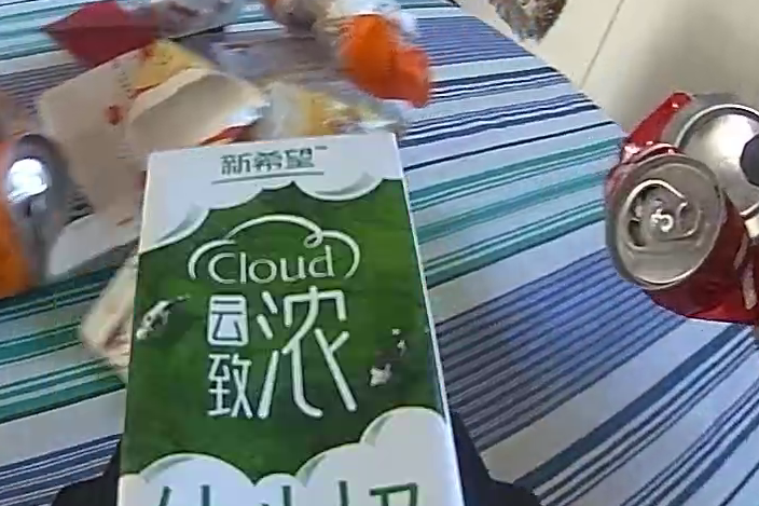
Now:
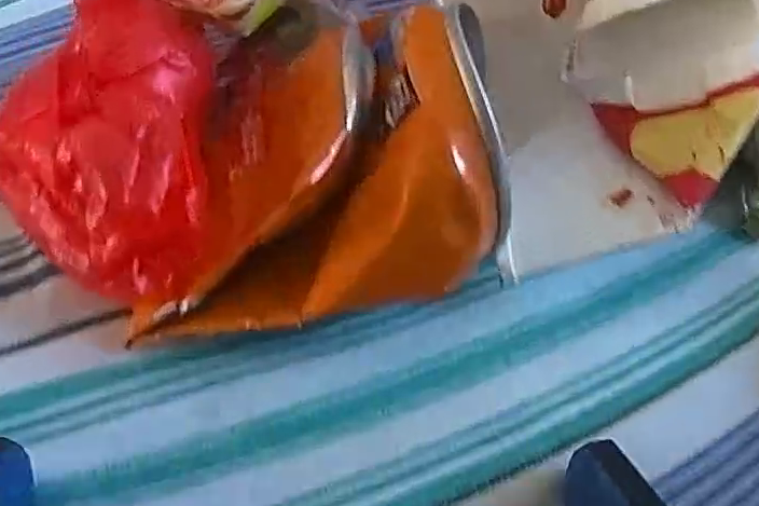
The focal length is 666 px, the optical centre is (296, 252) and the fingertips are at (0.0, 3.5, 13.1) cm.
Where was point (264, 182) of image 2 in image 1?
out of view
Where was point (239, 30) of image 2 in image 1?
out of view
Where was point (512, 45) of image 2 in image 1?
[94, 145]
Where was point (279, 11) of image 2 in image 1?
out of view
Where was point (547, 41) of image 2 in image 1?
[111, 139]
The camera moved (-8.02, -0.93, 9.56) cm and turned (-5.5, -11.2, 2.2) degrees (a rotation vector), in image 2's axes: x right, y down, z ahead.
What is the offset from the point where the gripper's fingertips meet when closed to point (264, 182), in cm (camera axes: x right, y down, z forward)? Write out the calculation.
Same point in image 1: out of view, so can't triangulate
Depth by eye ≈ 11.6 cm
Right of the camera = (x - centre x) · depth / focal length = (264 - 296) · 11.6 / 666 = -0.6 cm
Down from the camera = (y - centre y) · depth / focal length = (182 - 252) · 11.6 / 666 = -1.2 cm
From the fingertips = (right, down, depth) - fingertips = (-0.6, -1.2, 11.6) - (0.0, 3.5, 13.1) = (-0.6, -4.7, -1.5) cm
Between the fingers? no
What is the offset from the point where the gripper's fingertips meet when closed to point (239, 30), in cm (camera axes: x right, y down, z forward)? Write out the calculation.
Same point in image 1: out of view, so can't triangulate
Depth by eye ≈ 13.7 cm
Right of the camera ≈ -1.2 cm
Down from the camera ≈ -4.8 cm
From the fingertips = (right, down, depth) - fingertips = (-1.2, -4.8, 13.7) - (0.0, 3.5, 13.1) = (-1.2, -8.3, 0.6) cm
Between the fingers? no
